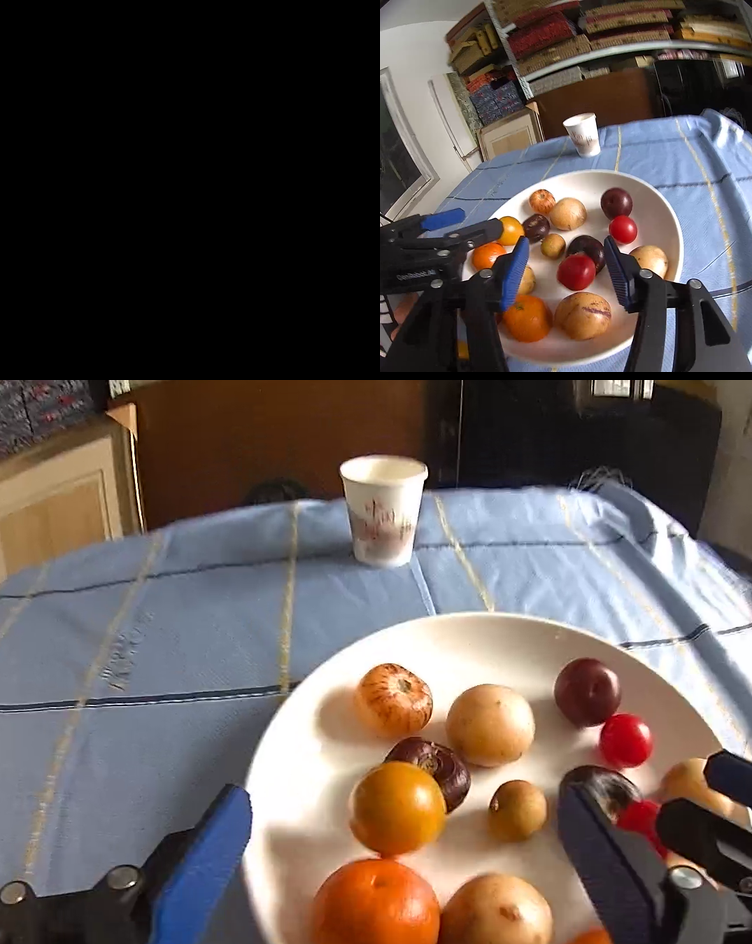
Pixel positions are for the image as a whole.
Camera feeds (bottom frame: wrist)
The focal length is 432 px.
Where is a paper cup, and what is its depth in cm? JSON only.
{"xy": [384, 509], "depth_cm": 32.7}
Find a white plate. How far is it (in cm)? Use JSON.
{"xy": [480, 629], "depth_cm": 26.3}
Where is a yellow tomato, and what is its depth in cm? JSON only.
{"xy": [398, 810], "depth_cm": 15.2}
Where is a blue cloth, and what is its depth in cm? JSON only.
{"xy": [96, 671], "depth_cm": 26.6}
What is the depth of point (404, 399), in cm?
96.2
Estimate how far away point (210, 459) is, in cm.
94.7
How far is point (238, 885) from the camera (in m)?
0.174
